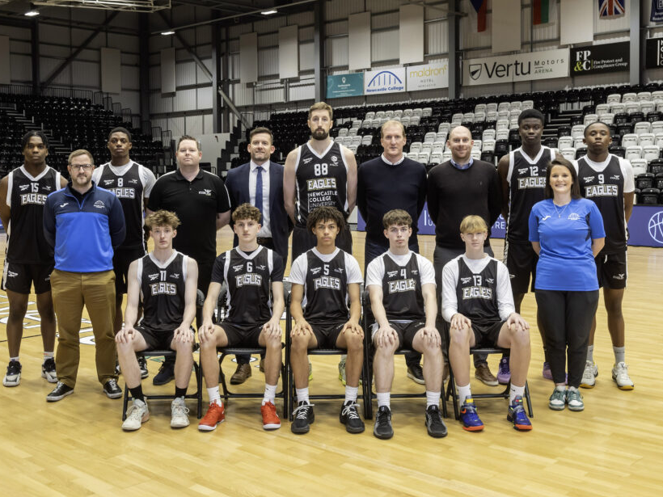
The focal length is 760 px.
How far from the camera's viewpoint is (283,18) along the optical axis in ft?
88.7

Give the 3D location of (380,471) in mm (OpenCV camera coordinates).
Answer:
(231, 1054, 3596)

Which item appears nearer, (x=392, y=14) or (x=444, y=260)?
(x=444, y=260)

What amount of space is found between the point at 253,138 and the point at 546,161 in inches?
78.9

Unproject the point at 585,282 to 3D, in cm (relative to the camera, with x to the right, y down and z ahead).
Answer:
(151, 20, 454)

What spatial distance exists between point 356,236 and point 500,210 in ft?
39.0

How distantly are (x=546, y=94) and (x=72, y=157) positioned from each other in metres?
17.5

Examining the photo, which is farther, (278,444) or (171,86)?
(171,86)

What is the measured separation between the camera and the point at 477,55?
22.5 metres

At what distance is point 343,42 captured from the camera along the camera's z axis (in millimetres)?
25437

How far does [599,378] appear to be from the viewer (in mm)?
5266

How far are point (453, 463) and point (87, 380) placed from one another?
9.50 ft

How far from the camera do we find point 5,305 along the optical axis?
28.1ft

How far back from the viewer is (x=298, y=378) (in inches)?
170

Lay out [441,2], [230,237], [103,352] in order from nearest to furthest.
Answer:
[103,352]
[230,237]
[441,2]

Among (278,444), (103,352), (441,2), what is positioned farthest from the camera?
(441,2)

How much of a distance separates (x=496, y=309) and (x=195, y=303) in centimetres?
181

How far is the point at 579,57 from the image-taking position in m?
20.4

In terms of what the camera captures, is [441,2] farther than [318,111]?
Yes

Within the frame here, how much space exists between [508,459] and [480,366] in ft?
5.11

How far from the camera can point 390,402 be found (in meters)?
4.57

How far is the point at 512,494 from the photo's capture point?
3.30 meters

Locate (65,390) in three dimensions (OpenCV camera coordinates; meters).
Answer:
(-1.74, 0.93, 4.94)
